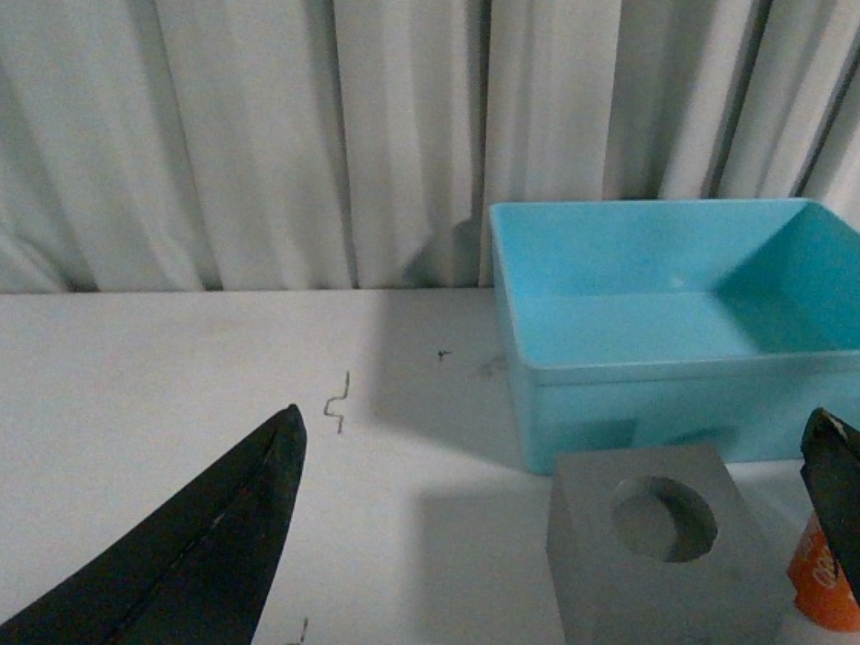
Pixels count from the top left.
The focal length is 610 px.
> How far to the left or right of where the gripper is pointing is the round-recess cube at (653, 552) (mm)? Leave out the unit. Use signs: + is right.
+72
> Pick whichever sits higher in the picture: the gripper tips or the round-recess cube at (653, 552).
the gripper tips
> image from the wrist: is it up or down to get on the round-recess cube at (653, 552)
down
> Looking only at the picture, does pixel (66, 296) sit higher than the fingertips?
yes
